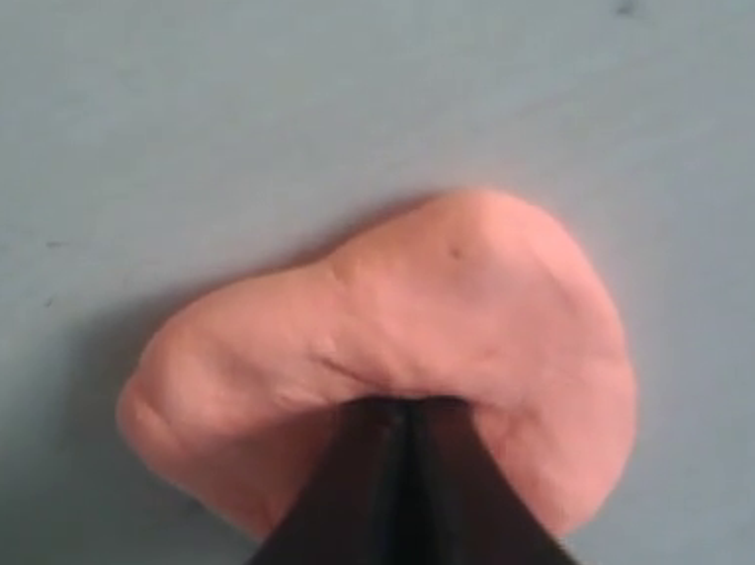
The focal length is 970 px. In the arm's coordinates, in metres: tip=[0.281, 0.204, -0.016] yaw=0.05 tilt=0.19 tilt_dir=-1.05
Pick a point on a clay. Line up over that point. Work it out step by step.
Clay: pixel (467, 297)
Going straight down, the gripper lands at: (398, 395)
Gap right in the picture: about 0.006 m
Gap up in the picture: about 0.023 m
Picture right, in the arm's axes = (cos(yaw), sin(yaw)) = (cos(0.05), sin(0.05)) = (0.999, 0.050)
Picture up, in the arm's axes = (-sin(yaw), cos(yaw)) = (-0.050, 0.999)
Move = gap right * picture right + gap up * picture up = 0.006 * (0.999, 0.050) + 0.023 * (-0.050, 0.999) = (0.005, 0.023) m
Target = tip + move = (0.281, 0.204) + (0.005, 0.023) = (0.286, 0.227) m
Distance to move = sqrt(0.005^2 + 0.023^2) = 0.024 m
Lined up to begin with (within 0.02 m)? 0.024 >= 0.02, so no
